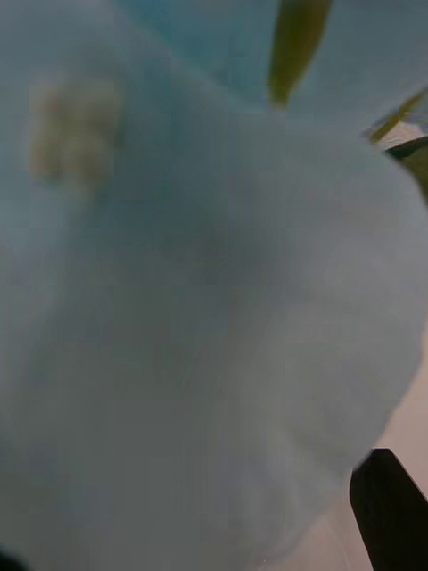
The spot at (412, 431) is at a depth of 5 inches.
